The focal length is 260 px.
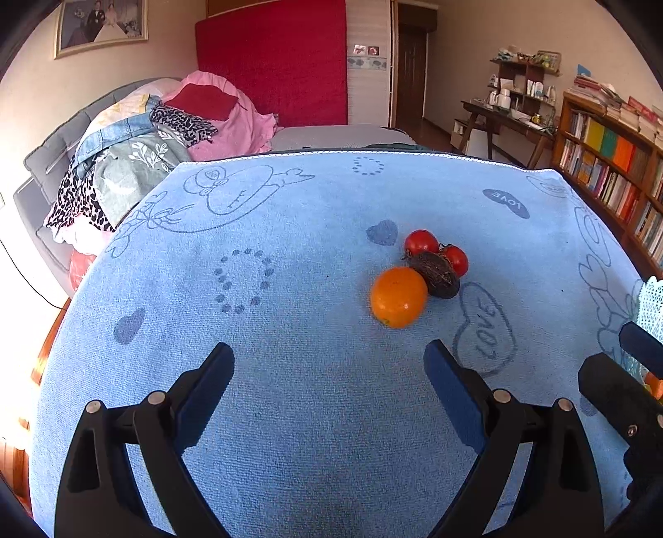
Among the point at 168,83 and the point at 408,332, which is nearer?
the point at 408,332

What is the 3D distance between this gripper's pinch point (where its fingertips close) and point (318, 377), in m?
0.029

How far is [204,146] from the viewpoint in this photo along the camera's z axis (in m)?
0.896

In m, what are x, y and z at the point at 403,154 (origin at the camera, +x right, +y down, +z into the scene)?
(0.128, -0.205, 0.394)

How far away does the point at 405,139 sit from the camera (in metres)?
1.646

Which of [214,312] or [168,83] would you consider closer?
[214,312]

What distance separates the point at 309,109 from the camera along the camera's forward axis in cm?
245.8

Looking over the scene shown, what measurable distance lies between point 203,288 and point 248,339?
0.210 ft

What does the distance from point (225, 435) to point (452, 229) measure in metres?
0.263

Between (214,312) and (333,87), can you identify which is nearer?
(214,312)

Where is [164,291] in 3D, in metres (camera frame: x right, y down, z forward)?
(-0.138, 0.015, 0.182)

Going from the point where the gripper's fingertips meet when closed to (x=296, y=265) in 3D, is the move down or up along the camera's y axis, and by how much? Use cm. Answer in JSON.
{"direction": "up", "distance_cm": 4.1}

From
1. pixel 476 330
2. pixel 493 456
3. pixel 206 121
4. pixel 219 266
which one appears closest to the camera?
pixel 493 456

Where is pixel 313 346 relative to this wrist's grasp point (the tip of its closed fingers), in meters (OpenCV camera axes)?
(-0.009, 0.011, 0.024)

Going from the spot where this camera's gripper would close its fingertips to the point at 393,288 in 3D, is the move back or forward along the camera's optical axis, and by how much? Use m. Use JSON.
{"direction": "forward", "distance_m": 0.025}

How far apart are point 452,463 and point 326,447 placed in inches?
2.89

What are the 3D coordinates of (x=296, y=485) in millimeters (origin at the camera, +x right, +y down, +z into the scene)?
(-17, 109, 97)

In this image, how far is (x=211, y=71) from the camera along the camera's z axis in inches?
82.34

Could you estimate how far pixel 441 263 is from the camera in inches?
6.37

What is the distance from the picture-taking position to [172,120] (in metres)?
0.843

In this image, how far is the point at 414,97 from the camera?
4096 millimetres

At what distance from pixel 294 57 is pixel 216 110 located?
1625 mm

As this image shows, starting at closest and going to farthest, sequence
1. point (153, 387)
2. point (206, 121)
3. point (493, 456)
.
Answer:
point (493, 456) → point (153, 387) → point (206, 121)

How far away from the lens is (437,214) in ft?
0.843

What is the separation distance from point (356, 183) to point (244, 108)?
172.2cm

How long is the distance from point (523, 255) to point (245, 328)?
0.272 metres

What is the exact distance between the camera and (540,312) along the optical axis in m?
0.164
